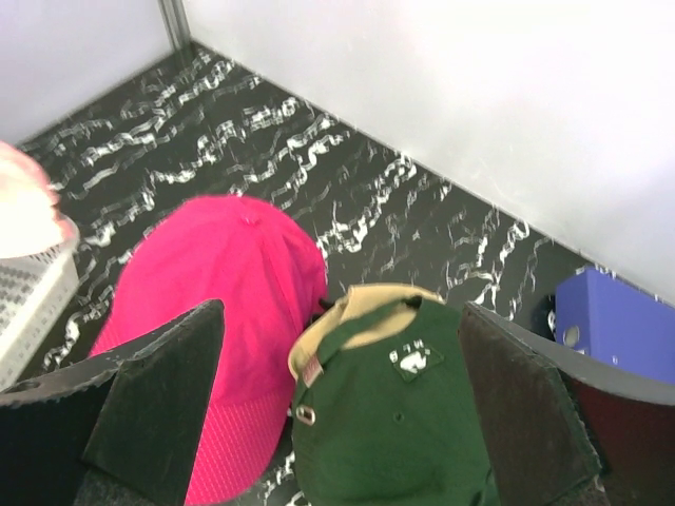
(1) How far should I advance the hand so its fingertips are level with the pink hat at (230, 248) in cm?
Solution: 11.9
(2) The pink hat at (230, 248), left or right of the fingertips, and how much in cm?
Solution: left by 7.9
(3) Tell me which way, left or right, the TCP should go for the green hat at (387, 434).
Solution: right
